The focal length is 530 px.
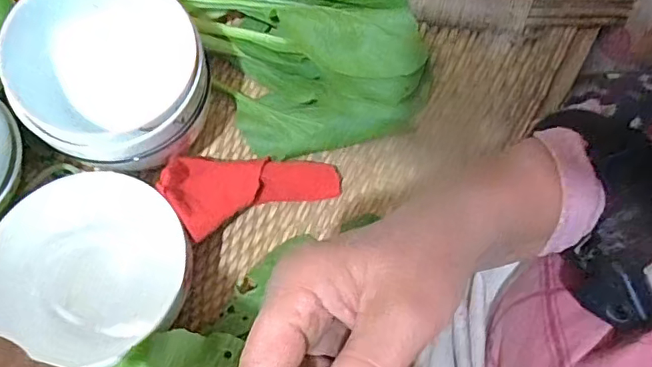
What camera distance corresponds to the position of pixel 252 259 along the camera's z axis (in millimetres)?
397

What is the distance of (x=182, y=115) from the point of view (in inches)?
13.85

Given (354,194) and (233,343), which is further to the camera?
(354,194)

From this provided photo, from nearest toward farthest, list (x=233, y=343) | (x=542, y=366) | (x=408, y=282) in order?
(x=408, y=282) → (x=542, y=366) → (x=233, y=343)

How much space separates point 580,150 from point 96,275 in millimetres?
314

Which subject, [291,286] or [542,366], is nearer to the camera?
[291,286]

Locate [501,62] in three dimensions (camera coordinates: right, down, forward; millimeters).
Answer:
(136, -94, 410)

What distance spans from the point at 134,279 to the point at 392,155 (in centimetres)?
21.0

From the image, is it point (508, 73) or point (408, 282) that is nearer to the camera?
point (408, 282)

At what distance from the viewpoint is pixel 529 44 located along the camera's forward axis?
1.309 feet

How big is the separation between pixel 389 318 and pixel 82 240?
0.261m

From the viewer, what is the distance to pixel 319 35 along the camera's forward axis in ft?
1.307

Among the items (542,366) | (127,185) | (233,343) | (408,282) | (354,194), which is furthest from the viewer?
(354,194)

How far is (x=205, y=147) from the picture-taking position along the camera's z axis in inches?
17.22

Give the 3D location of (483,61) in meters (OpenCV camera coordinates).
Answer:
(0.124, -0.097, 0.416)

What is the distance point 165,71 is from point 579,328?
29.9 cm

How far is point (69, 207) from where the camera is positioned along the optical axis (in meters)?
0.358

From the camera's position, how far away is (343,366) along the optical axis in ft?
0.599

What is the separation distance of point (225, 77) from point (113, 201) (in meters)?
0.154

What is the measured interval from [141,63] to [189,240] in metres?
0.130

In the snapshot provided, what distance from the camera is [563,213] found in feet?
0.818

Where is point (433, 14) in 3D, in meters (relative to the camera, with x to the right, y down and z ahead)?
(0.086, -0.135, 0.421)

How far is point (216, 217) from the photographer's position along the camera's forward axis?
1.174 feet
